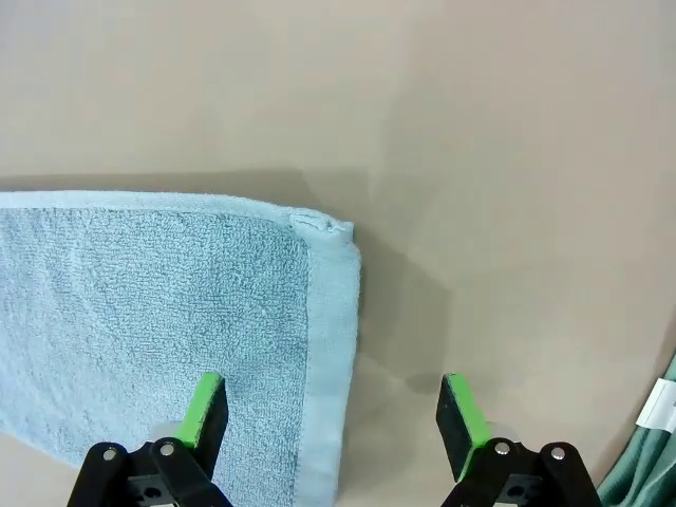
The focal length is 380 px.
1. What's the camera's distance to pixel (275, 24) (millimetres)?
~112 mm.
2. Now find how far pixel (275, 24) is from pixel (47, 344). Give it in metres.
~0.195 m.
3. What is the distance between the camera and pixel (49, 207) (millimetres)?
~137 mm.
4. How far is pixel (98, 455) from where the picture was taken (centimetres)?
~7.5 cm.
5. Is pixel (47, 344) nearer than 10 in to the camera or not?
Yep.
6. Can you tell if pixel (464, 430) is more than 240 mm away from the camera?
Nope.
